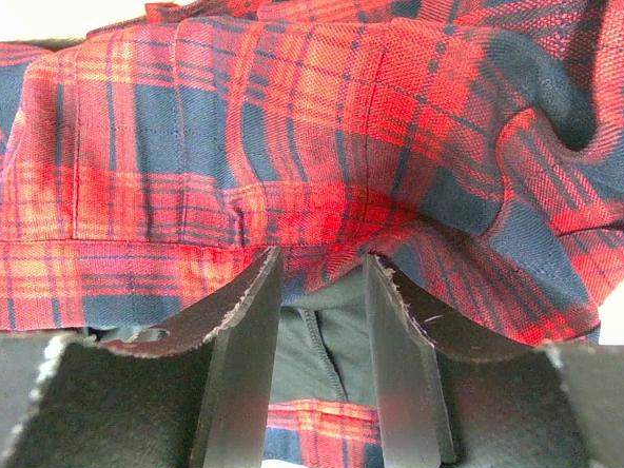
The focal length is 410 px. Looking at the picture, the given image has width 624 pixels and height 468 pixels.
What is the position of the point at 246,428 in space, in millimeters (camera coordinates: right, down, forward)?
(-15, 44, 96)

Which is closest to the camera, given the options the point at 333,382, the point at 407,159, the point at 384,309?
the point at 384,309

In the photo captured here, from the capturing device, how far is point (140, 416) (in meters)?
0.05

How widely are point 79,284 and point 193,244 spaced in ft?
0.17

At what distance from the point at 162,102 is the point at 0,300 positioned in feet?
0.37

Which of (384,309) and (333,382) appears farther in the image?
(333,382)

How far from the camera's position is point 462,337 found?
7.4 centimetres

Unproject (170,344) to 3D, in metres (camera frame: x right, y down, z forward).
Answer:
(-0.024, 0.019, 0.072)

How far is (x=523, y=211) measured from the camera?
0.14 m

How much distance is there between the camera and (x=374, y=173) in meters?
0.16

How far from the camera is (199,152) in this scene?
7.44 inches

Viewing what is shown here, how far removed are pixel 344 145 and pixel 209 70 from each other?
0.06m

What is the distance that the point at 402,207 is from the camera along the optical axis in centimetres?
17.1

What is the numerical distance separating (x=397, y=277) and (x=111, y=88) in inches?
6.12

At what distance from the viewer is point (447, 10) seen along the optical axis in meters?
0.13

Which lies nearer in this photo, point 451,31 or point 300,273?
point 451,31

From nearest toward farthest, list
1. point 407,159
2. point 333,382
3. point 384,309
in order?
point 384,309 < point 407,159 < point 333,382

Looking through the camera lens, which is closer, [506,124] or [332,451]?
[506,124]

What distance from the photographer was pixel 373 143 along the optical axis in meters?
0.15

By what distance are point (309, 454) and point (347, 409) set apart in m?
0.04

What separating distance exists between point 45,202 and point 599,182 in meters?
0.22

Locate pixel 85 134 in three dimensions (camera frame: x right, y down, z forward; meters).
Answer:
(-0.105, -0.047, 0.192)

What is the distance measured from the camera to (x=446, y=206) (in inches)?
6.18
